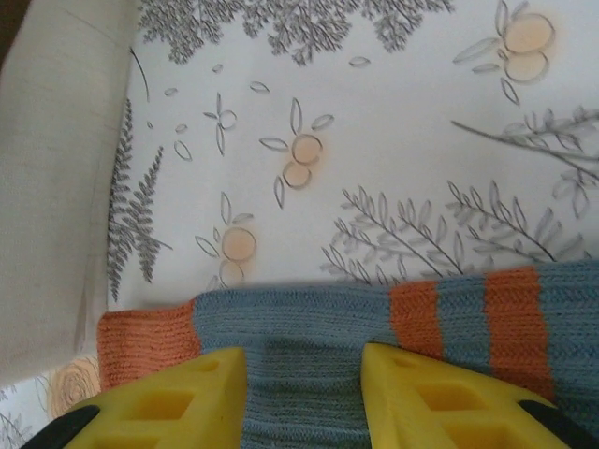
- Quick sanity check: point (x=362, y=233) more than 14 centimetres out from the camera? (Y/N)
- N
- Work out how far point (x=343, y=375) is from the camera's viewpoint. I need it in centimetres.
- 9.2 centimetres
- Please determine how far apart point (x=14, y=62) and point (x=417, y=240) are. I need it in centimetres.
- 12.1 centimetres
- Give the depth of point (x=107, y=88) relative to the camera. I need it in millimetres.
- 134 millimetres
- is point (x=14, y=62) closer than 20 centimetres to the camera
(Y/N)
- Y
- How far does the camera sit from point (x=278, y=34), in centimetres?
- 11.4 centimetres
